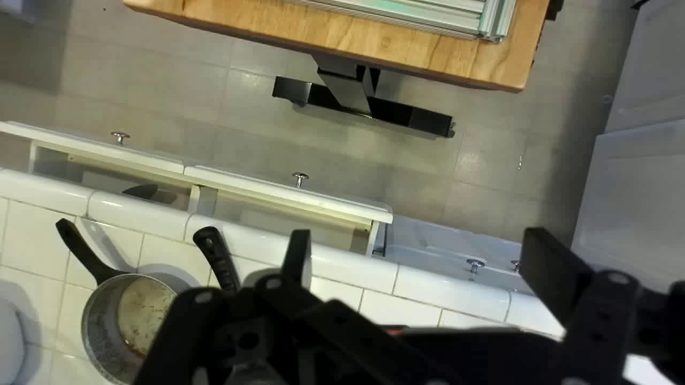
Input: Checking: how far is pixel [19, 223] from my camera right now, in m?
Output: 0.611 m
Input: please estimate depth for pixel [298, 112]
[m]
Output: 1.564 m
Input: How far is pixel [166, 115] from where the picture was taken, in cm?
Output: 163.9 cm
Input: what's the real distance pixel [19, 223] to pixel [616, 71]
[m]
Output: 1.778 m
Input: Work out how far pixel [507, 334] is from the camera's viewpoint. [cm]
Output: 9.6 cm
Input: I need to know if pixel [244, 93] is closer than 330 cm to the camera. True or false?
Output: true
